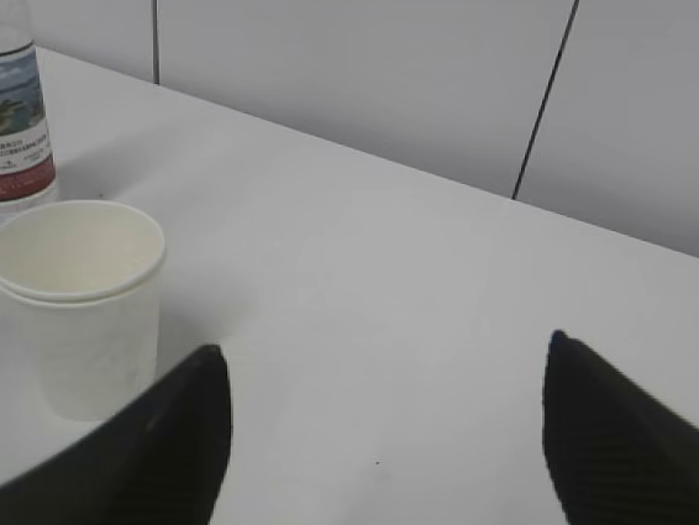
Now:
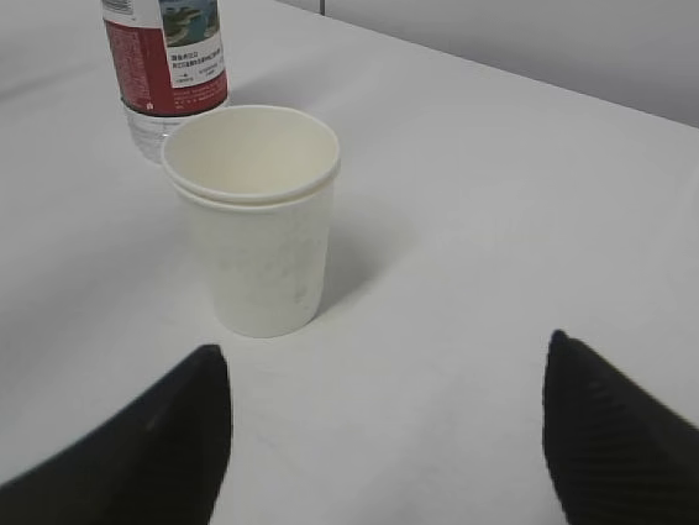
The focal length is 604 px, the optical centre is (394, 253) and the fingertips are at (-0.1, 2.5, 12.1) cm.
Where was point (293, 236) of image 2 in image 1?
[123, 325]
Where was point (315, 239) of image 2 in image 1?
[145, 324]
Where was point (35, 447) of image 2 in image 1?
out of view
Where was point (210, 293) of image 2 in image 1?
[42, 387]
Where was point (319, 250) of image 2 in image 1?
[150, 333]
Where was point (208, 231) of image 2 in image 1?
[37, 329]
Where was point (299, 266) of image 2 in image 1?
[130, 350]
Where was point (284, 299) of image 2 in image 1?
[117, 382]
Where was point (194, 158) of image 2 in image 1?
[22, 256]
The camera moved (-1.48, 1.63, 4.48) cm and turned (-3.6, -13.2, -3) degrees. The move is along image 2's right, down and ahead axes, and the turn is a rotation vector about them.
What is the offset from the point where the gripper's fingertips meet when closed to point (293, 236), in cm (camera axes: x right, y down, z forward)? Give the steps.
Match in image 1: (123, 325)
Lens distortion: small
Without the rotation = (123, 325) rotated by (3.6, 13.2, 3) degrees = (276, 273)
Shift in y = 273 − 236 = 37 px
Pixels from centre = 273 − 253 = 20 px
Depth = (focal length × move down − pixels from centre × move ahead) / shift = (604 × 1.63 − 20 × 4.48) / 37 = (984.52 − 89.6) / 37 = 894.92 / 37 = 24.2 cm
Right of the camera = (x − centre x) × depth / focal length = (293 − 394) × 24.2 / 604 = -4.0 cm
Down from the camera = (y − centre y) × depth / focal length = (236 − 253) × 24.2 / 604 = -0.7 cm
Offset = (right, down, depth) − fingertips = (-4.0, -0.7, 24.2) − (-0.1, 2.5, 12.1) = (-3.9, -3.2, 12.1) cm
Is that point where the fingertips would close? no
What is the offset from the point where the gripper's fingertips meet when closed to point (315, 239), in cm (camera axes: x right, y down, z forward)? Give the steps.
Match in image 1: (145, 324)
Lens distortion: small
Without the rotation = (145, 324) rotated by (3.6, 13.2, 3) degrees = (295, 274)
Shift in y = 274 − 239 = 35 px
Pixels from centre = 274 − 253 = 21 px
Depth = (focal length × move down − pixels from centre × move ahead) / shift = (604 × 1.63 − 21 × 4.48) / 35 = (984.52 − 94.08) / 35 = 890.44 / 35 = 25.4 cm
Right of the camera = (x − centre x) × depth / focal length = (315 − 394) × 25.4 / 604 = -3.3 cm
Down from the camera = (y − centre y) × depth / focal length = (239 − 253) × 25.4 / 604 = -0.6 cm
Offset = (right, down, depth) − fingertips = (-3.3, -0.6, 25.4) − (-0.1, 2.5, 12.1) = (-3.2, -3.1, 13.3) cm
Is that point where the fingertips would close? no
